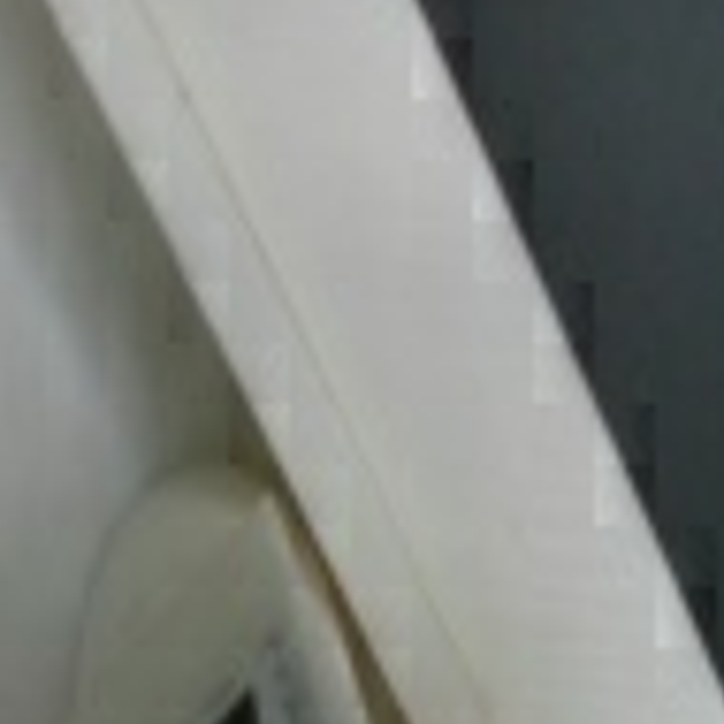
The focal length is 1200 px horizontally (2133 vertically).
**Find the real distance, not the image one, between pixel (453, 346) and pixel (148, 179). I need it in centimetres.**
3.2 centimetres

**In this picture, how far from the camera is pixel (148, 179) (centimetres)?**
11.7 centimetres

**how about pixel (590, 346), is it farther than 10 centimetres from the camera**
yep

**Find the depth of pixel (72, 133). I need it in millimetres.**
141 millimetres

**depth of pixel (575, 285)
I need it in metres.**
0.157 metres

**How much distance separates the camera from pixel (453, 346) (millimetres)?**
124 millimetres

